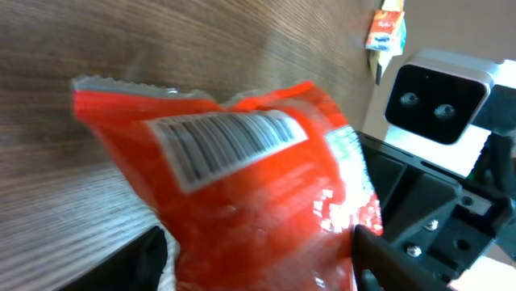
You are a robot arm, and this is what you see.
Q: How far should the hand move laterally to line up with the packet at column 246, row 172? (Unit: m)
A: Left: 0.003m
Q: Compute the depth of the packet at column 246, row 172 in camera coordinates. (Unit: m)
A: 0.087m
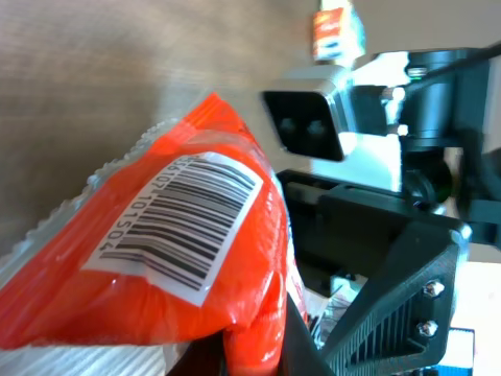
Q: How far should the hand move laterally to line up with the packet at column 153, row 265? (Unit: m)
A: Left: 0.020m
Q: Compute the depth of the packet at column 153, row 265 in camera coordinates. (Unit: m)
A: 0.071m
